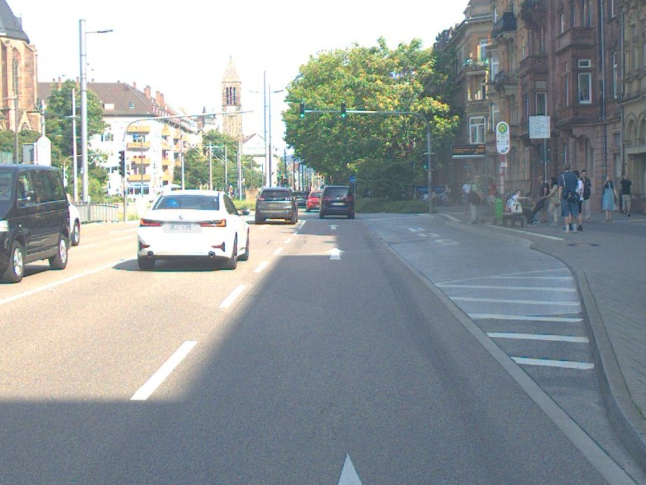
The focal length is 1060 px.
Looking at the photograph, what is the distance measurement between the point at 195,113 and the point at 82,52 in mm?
10740

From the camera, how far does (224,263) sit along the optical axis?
63.3ft

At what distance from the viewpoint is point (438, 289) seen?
15680 millimetres

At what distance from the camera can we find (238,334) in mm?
10975

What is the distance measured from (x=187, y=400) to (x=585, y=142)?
48.9 metres

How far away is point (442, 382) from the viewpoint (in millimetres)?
8408

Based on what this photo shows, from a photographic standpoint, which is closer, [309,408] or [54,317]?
[309,408]

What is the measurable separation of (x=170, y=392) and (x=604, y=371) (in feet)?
11.4

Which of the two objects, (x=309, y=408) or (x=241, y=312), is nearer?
(x=309, y=408)

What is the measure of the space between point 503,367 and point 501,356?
0.59 m

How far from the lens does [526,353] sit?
9771 mm

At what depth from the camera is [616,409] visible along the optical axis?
24.0ft

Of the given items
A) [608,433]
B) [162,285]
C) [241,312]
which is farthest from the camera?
[162,285]

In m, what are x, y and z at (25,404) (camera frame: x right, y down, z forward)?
(-2.08, 1.08, 7.55)

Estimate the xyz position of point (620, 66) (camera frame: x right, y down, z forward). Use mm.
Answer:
(13516, -7627, 47457)

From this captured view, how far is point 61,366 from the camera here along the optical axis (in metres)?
9.03

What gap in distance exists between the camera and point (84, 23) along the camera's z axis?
47.8m

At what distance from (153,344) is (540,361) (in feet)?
12.2

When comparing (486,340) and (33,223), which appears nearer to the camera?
(486,340)

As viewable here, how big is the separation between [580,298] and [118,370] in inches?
264

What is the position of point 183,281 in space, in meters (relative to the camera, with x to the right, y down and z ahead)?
(-2.24, 0.60, 17.21)

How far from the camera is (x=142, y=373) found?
8838 millimetres

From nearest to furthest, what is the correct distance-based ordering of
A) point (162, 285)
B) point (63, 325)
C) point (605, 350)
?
point (605, 350) → point (63, 325) → point (162, 285)
